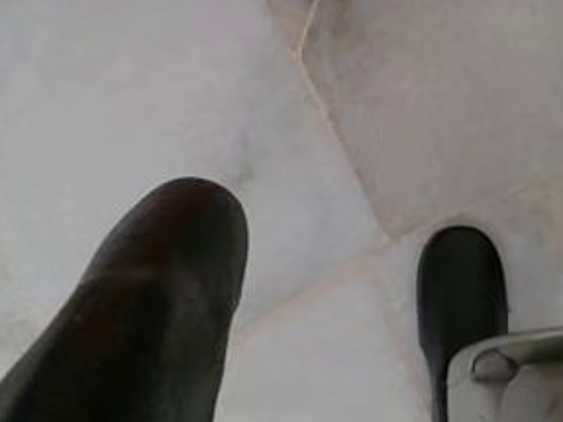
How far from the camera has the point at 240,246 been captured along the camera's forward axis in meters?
0.109

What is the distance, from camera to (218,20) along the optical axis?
646 millimetres

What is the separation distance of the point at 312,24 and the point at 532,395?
0.430 m

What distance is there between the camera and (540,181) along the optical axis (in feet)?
2.005

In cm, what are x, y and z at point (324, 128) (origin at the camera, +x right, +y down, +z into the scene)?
(3.5, -6.5, 63.5)

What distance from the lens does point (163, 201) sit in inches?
3.88

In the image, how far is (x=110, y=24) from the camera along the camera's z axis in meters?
0.656

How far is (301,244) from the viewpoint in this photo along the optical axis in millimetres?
635

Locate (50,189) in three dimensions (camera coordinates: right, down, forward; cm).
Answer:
(-18.1, -1.7, 66.1)

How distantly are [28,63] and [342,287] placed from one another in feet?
1.007

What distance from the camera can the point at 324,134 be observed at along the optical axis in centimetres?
63.4

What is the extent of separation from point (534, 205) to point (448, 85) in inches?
4.62

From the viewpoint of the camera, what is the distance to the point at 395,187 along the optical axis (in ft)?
2.055

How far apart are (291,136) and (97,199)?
16.2 centimetres

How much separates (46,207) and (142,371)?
0.618 meters

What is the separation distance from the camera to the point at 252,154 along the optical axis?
0.641 meters

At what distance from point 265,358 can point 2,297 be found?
21.6 cm

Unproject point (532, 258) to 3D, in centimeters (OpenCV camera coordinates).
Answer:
(19.8, 3.8, 61.0)
